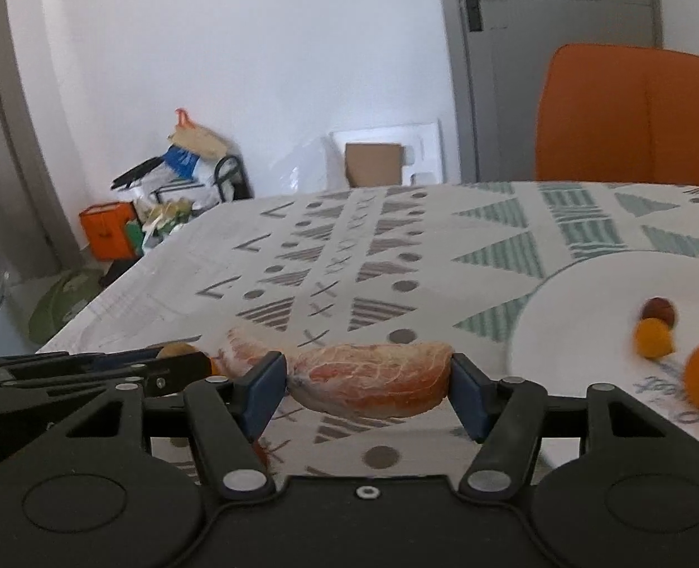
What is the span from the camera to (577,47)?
547 millimetres

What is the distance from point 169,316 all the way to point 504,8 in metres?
1.51

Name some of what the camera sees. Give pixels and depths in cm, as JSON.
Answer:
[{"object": "peeled pink-orange citrus segment", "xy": [373, 376], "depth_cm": 12.3}, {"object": "white plate", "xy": [607, 294], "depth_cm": 22.8}, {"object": "orange chair", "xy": [649, 116], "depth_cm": 54.3}]

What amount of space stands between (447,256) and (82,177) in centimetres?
267.4

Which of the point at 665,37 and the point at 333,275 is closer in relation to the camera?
the point at 333,275

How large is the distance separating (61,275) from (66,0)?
174.4 centimetres

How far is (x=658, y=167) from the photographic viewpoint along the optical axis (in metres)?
0.56

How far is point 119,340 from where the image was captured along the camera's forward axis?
32.5cm

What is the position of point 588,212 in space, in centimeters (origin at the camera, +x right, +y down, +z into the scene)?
(23.2, -6.7, 35.3)

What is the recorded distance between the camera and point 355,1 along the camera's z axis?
133.4cm

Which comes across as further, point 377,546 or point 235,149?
point 235,149

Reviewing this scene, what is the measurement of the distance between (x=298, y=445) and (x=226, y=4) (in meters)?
1.85

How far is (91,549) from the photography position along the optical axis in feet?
0.12

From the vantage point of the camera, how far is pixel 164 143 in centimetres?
191.4

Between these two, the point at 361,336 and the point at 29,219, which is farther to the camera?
the point at 29,219

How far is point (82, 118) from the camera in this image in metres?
1.96

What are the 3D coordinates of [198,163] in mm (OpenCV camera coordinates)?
(-670, -520, 1696)

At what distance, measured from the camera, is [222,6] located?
1452 mm
